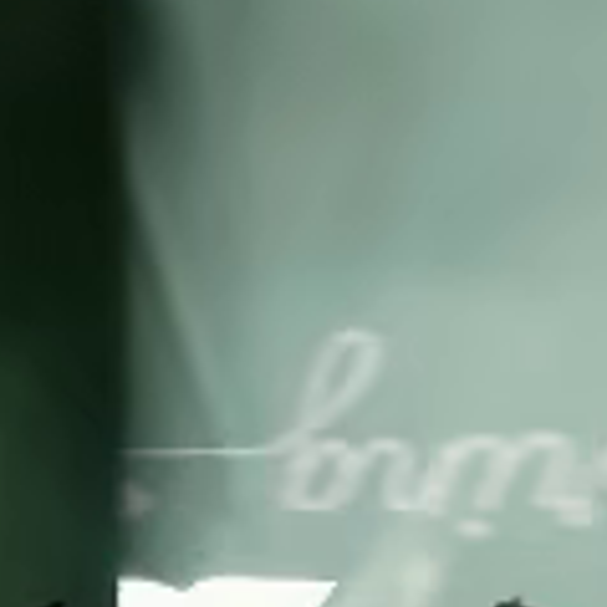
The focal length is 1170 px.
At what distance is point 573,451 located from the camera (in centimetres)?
21.1

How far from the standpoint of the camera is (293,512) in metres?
0.244

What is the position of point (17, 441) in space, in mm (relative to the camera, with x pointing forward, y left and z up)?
(252, 62, -30)

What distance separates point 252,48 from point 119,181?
0.041 meters

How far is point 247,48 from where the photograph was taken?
21.0 centimetres

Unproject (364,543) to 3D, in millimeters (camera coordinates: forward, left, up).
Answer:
(239, -13, -50)

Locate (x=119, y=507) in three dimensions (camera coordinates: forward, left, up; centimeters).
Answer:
(26.1, 4.2, -4.6)

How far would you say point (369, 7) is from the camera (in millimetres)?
199

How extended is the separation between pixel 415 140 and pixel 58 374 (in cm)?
9.5

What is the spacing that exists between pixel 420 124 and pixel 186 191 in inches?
1.94

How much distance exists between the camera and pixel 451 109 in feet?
0.649

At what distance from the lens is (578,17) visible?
18.3 cm

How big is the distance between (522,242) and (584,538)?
5.8cm

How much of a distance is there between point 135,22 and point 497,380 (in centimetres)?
9.3

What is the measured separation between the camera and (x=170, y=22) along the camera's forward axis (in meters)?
0.215

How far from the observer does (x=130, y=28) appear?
0.219 meters

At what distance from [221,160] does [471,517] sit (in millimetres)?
84

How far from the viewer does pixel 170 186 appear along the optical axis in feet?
0.743
